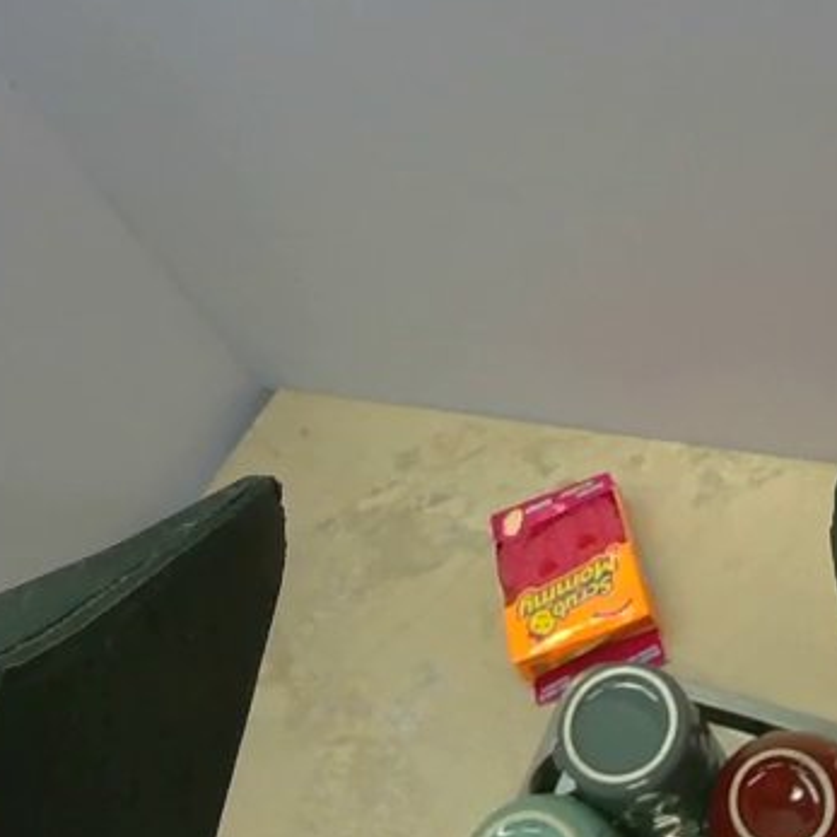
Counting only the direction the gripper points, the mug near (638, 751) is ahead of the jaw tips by 4 inches.
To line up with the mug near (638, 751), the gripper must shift right.
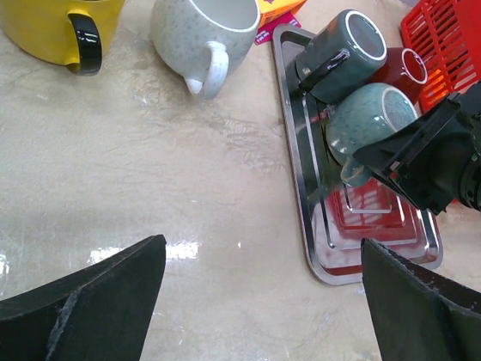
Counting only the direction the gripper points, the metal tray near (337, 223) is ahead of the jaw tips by 6 inches.
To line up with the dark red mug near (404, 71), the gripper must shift right.
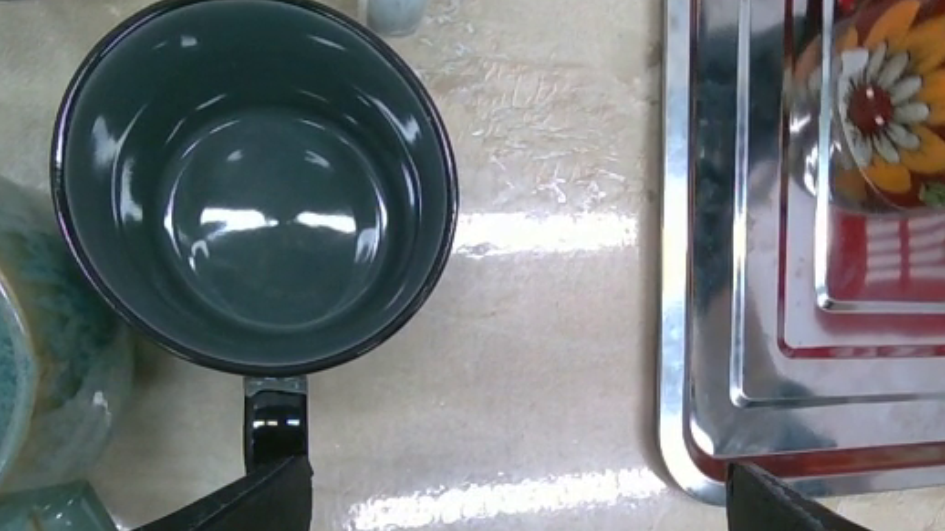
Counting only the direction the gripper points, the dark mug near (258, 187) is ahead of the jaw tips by 5 inches.
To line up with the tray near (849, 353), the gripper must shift right.
